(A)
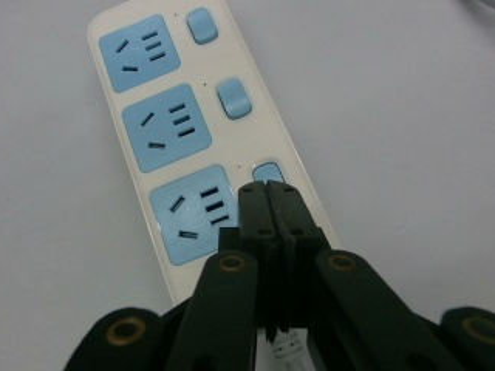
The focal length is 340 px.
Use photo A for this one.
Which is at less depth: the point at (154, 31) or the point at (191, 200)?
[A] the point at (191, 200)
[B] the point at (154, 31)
A
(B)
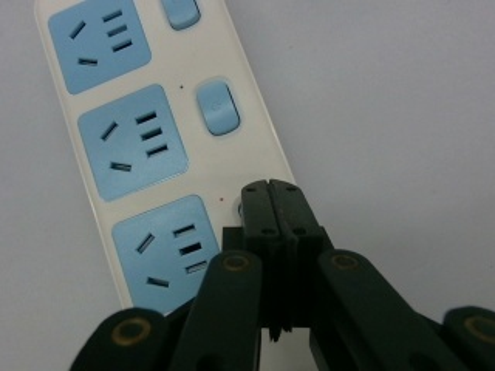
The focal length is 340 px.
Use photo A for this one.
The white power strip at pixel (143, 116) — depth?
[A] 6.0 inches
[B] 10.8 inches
A
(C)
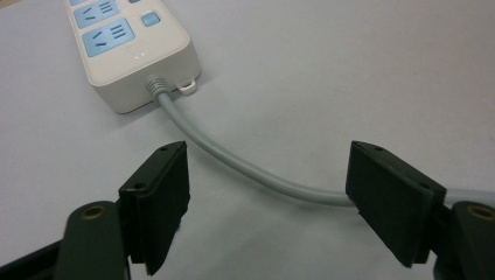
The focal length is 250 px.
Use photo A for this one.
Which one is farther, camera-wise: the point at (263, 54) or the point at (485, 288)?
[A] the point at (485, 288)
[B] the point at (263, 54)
B
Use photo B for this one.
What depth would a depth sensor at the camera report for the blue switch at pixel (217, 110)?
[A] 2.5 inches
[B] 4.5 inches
B
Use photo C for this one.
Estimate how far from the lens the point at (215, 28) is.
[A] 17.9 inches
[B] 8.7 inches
B
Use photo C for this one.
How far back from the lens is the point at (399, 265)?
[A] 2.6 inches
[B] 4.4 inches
B
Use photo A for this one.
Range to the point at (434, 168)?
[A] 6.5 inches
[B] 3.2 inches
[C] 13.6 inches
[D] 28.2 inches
A
